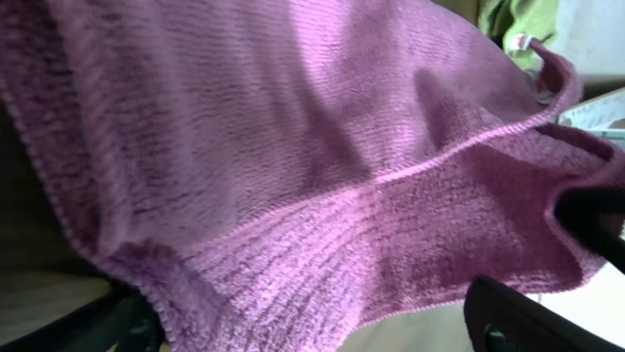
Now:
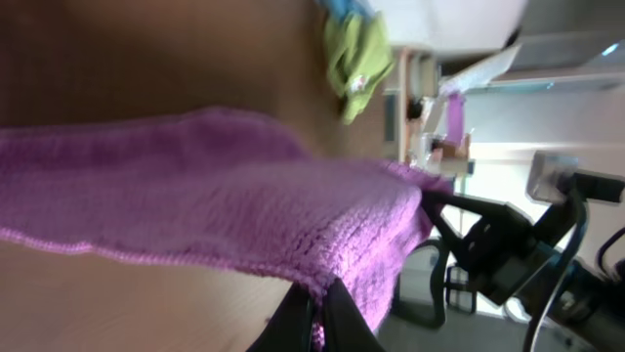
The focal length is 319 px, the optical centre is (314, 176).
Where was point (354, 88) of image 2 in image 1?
[512, 45]
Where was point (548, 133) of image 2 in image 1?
out of view
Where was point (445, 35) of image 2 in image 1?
[587, 46]
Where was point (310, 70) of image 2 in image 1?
out of view
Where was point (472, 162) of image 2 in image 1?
hidden
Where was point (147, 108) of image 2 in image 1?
out of view
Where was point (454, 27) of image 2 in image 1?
[606, 34]
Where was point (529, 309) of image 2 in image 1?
out of view
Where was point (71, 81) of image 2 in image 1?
out of view
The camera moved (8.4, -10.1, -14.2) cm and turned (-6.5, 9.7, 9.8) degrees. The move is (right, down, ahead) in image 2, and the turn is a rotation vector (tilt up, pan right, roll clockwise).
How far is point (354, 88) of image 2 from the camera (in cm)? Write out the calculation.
Match in image 1: (512, 45)
Lens distortion: small
With the camera's turn undone = (512, 45) rotated by (6.5, -9.7, -9.8) degrees = (426, -14)
Parallax in y = -14 - 88 = -102 px
Pixels from centre = -14 - 176 = -190 px
Depth = (focal length × move down - pixels from centre × move ahead) / parallax = (319 × (-10.1) - (-190) × (-14.2)) / (-102) = (-3221.9 - 2698) / (-102) = -5919.9 / (-102) = 58.0 cm
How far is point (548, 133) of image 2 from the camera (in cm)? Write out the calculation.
Match in image 1: out of view, so can't triangulate
Depth ≈ 269.0 cm
